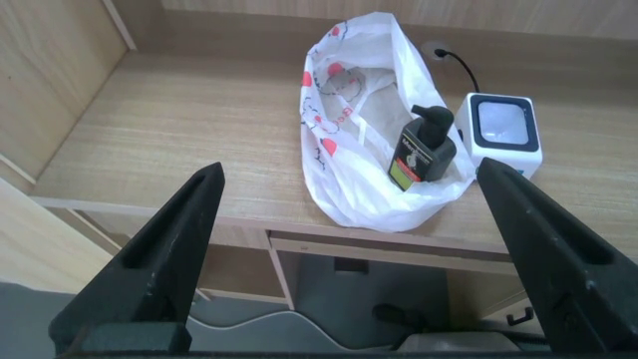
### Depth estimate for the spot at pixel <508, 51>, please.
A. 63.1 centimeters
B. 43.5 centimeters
A

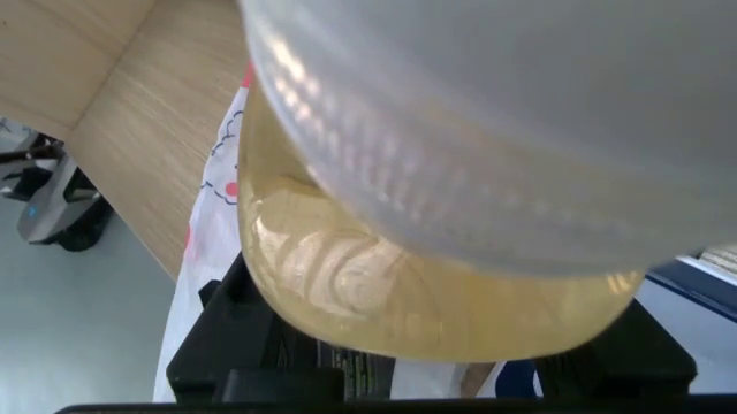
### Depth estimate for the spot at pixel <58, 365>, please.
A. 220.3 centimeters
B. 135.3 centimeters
B

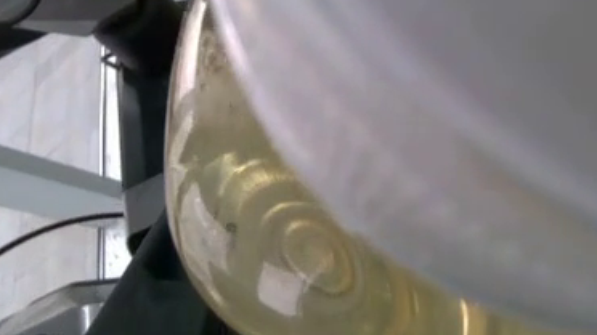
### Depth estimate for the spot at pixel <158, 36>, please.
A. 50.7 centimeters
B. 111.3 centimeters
A

